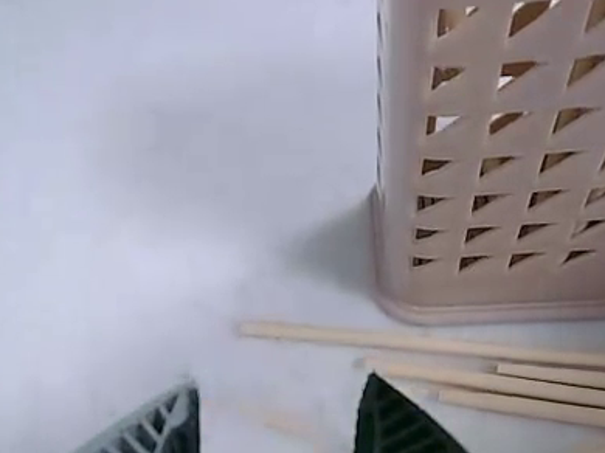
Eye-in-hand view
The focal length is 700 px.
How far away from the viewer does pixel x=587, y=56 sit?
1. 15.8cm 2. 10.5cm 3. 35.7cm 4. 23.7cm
1

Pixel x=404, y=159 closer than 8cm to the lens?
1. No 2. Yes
1

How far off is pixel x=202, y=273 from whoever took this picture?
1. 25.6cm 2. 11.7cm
1

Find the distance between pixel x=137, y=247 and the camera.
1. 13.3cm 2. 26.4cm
2

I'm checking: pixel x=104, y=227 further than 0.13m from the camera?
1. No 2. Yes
2

